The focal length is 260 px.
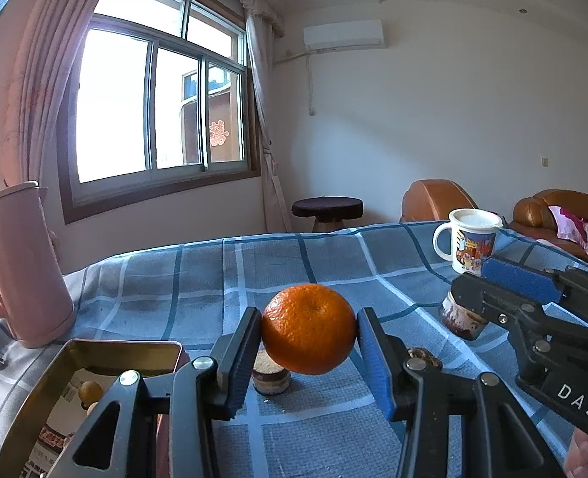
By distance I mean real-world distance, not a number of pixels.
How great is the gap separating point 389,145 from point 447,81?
0.937m

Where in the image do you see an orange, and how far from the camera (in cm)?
(309, 329), 10.5 cm

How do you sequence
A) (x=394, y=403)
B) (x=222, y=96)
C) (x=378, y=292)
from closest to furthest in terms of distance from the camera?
1. (x=394, y=403)
2. (x=378, y=292)
3. (x=222, y=96)

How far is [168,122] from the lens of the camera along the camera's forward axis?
56.77 inches

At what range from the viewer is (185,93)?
154.0 centimetres

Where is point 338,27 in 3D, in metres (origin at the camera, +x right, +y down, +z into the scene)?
(0.402, -2.077, 1.884)

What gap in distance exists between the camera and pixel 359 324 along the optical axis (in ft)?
0.365

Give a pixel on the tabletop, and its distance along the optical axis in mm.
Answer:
(326, 428), 155 mm

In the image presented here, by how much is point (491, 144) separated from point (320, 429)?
277.8cm

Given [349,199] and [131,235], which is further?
[349,199]

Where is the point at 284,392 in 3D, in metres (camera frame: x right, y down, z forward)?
(-0.009, 0.132, 0.195)

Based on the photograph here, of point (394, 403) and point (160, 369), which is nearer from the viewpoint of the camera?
point (394, 403)

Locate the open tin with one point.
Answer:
[43, 382]

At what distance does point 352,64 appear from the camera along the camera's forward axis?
2116 mm

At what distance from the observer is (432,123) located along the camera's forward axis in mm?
2043

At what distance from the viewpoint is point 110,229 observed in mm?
1023

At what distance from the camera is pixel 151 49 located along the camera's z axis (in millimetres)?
1090

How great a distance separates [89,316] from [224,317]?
0.234 m

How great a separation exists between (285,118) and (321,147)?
1.631ft

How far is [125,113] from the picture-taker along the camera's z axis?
1097mm
